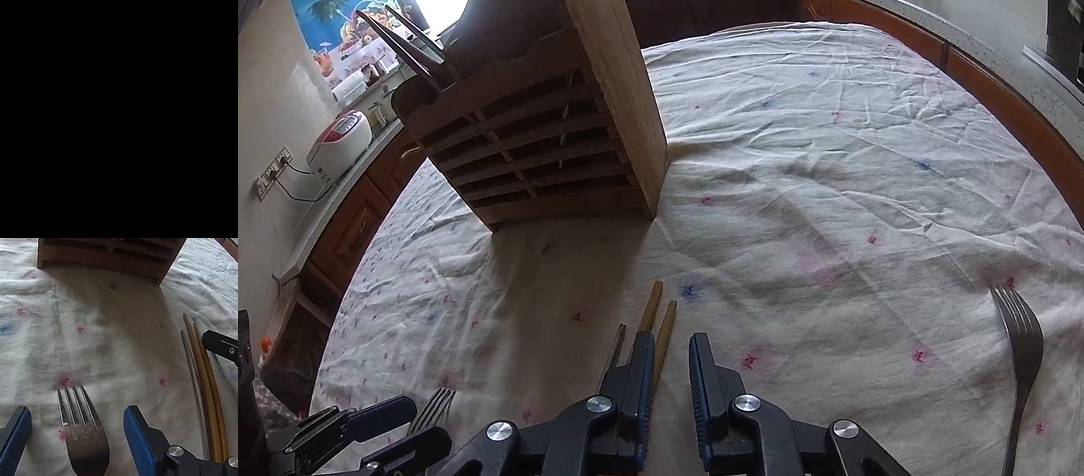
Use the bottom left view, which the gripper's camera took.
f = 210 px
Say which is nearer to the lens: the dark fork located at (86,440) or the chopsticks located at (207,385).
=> the dark fork
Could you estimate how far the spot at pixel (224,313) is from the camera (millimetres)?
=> 262 millimetres
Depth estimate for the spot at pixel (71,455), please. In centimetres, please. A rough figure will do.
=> 11 centimetres
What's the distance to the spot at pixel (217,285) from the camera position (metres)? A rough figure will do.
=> 0.30 metres
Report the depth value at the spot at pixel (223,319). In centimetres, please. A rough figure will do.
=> 25 centimetres
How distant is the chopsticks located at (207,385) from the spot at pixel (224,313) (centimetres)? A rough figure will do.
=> 13 centimetres
